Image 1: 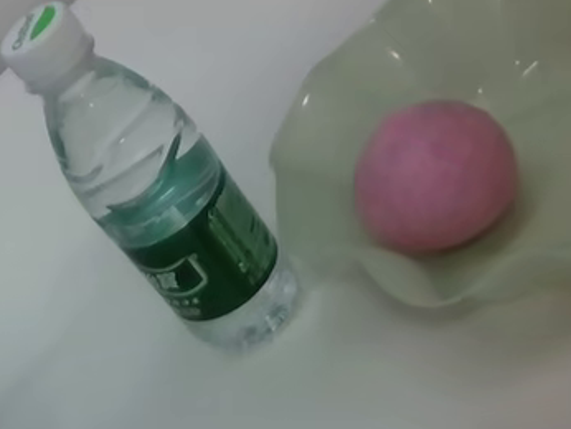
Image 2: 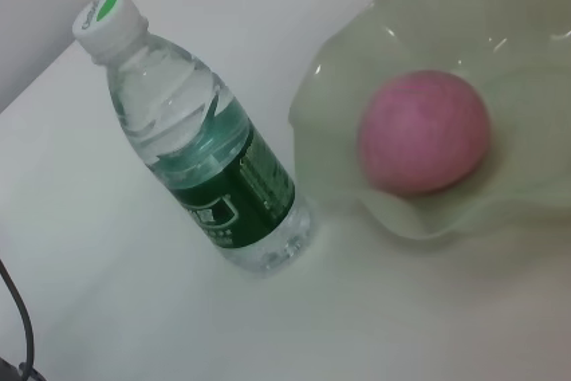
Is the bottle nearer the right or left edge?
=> Left.
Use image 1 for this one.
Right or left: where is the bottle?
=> Left.
